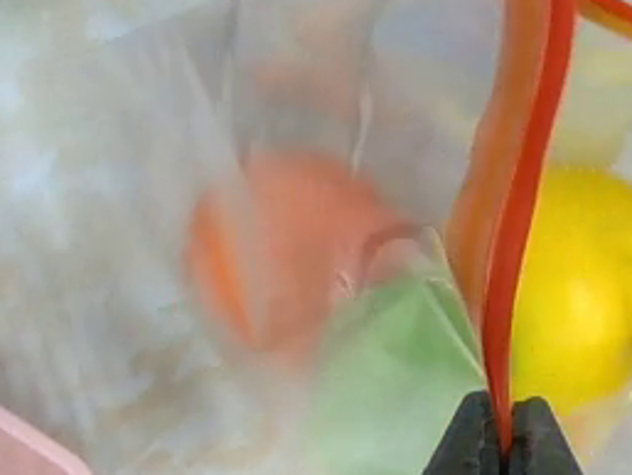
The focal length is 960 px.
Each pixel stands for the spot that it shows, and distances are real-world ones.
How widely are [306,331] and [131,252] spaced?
7.3 centimetres

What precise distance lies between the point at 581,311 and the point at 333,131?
0.159 meters

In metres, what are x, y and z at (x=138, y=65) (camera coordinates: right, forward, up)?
(-0.068, 0.403, 0.067)

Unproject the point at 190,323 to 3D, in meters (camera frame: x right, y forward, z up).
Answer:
(-0.047, 0.386, -0.034)

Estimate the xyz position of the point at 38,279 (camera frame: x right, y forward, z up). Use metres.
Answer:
(-0.101, 0.383, -0.016)

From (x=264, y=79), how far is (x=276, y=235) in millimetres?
65

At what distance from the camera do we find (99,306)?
38.4cm

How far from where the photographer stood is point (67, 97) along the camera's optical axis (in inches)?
15.63

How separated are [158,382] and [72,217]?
0.070 metres

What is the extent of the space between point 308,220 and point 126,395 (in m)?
0.097

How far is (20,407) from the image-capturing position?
373 mm

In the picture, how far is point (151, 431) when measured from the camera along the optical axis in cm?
37.7

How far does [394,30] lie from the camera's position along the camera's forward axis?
420 mm

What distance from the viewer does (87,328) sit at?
38.1cm

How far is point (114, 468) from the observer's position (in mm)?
373

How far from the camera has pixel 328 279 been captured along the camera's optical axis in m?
0.395

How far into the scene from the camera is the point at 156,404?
379 millimetres
